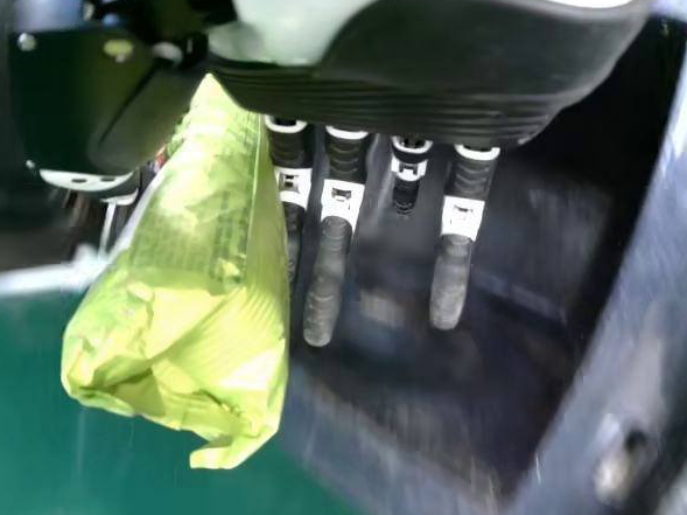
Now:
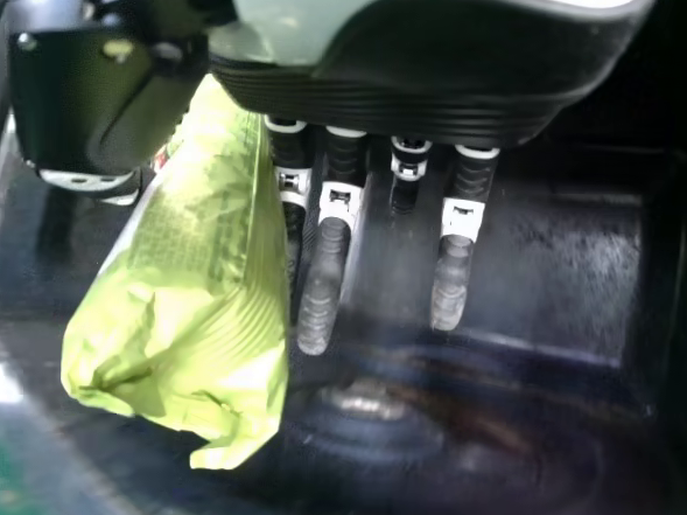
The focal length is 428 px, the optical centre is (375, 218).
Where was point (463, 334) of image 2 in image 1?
hidden
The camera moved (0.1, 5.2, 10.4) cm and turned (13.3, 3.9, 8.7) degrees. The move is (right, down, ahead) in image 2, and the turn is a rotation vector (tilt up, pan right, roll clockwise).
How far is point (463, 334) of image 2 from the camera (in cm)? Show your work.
Match in image 1: hidden, so can't triangulate
Estimated depth ≈ 35.2 cm
